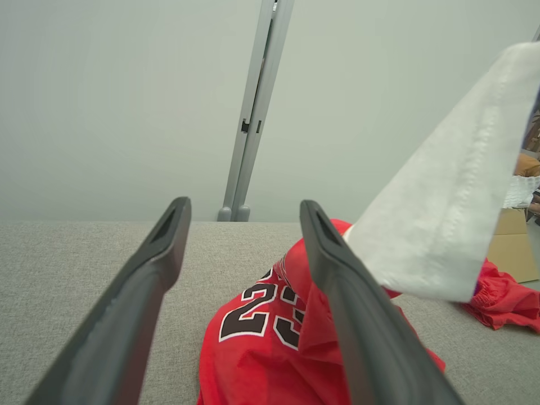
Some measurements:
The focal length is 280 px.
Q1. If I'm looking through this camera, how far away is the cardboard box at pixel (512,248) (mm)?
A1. ~1288 millimeters.

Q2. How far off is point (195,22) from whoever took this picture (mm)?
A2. ~509 millimeters.

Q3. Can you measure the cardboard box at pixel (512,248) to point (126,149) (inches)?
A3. ~61.8 inches.

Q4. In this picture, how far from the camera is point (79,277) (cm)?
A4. ~26.1 centimeters.

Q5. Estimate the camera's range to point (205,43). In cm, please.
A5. ~53.9 centimeters.

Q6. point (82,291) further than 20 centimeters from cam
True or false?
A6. True.

